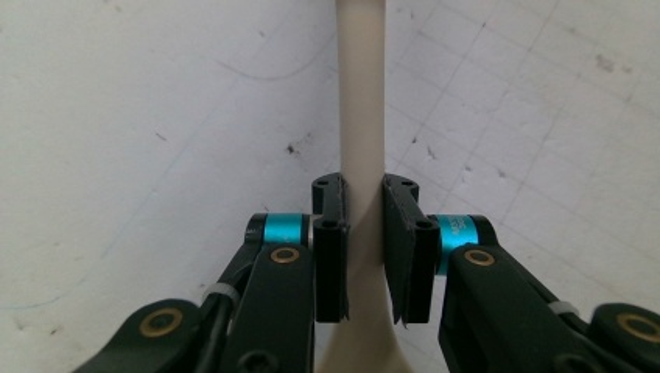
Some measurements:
how much deeper in the frame is pixel 467,36 than the pale handle at 361,94
(in cm) Format: JSON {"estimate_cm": 6.2}
Less than 9.7 cm from the camera: is that where pixel 59,207 is? Format: JSON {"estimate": false}
Camera distance of pixel 604,64? (in cm) Format: JSON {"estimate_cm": 15.3}
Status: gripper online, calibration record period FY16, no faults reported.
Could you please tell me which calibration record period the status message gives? The calibration record period is FY16.
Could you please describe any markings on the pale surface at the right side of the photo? It has faint grid-like lines along with some small dark smudges.
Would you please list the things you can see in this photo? I can see a black gripper with blue metallic parts, a long pale object between its jaws, and a marked whitish surface.
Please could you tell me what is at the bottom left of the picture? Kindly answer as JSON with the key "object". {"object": "part of a black robot gripper"}
